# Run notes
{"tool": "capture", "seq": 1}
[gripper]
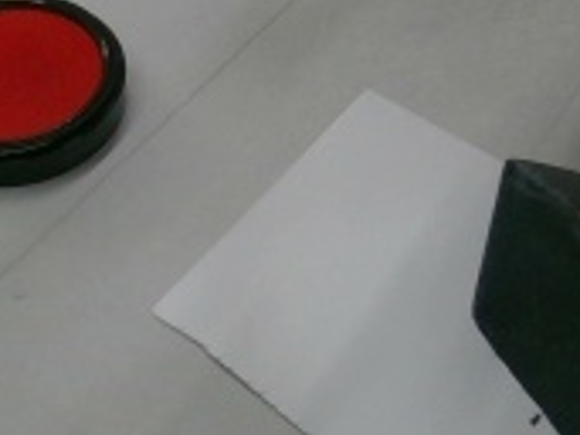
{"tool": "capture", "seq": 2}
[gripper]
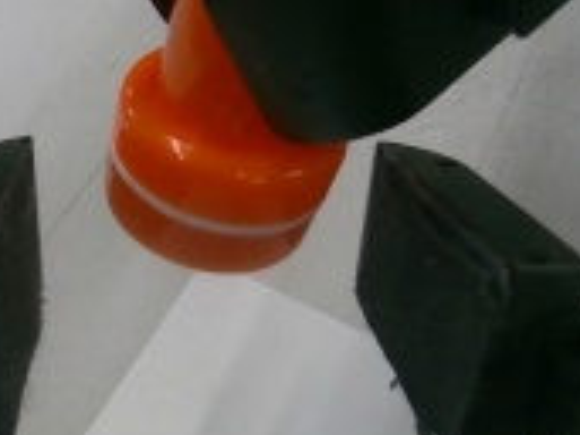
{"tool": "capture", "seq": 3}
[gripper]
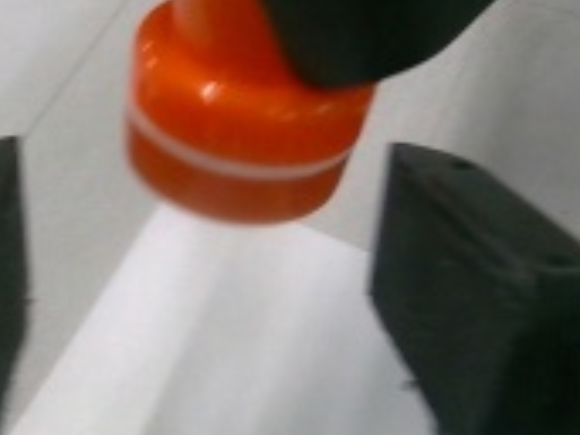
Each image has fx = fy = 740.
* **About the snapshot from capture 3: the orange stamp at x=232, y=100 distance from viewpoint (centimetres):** 7.6
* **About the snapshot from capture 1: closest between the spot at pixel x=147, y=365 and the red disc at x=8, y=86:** spot at pixel x=147, y=365
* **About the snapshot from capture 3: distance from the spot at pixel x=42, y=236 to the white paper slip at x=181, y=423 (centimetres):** 5.6
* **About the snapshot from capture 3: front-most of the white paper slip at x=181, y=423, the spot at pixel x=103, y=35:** white paper slip at x=181, y=423
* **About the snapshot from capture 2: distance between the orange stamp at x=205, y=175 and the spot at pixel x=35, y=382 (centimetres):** 11.3
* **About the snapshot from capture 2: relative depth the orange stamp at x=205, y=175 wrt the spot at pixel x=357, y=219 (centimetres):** -12.6
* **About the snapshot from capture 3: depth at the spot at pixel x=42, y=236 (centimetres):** 16.7
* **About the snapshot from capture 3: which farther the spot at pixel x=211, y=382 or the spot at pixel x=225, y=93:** spot at pixel x=211, y=382
